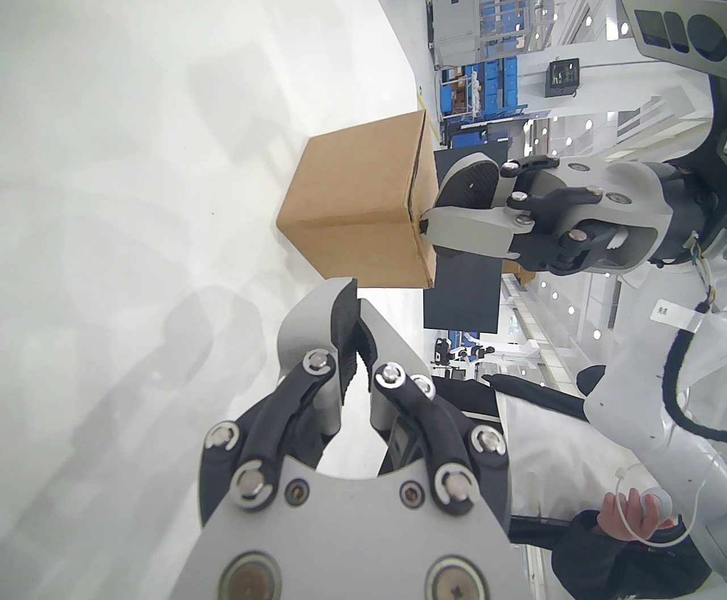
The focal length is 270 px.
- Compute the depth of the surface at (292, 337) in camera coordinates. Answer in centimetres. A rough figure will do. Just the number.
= 9
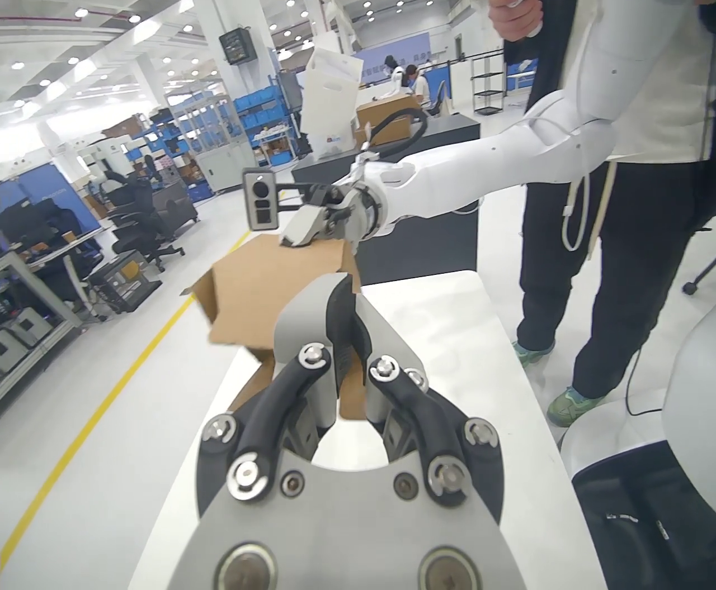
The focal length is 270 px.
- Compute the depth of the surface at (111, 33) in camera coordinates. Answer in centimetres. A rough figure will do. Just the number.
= 503
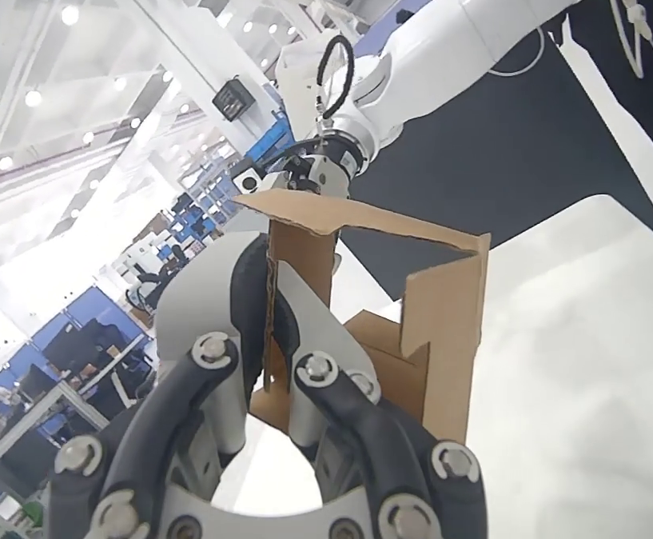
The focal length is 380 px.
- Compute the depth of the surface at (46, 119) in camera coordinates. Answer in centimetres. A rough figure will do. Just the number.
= 637
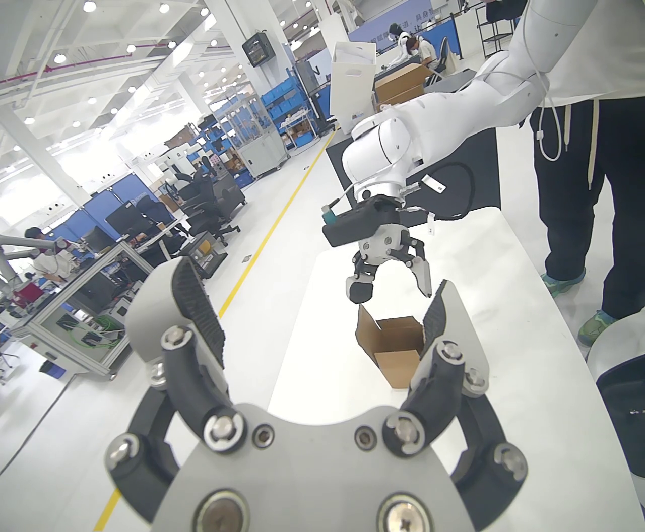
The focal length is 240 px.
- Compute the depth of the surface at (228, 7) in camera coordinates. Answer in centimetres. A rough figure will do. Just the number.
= 537
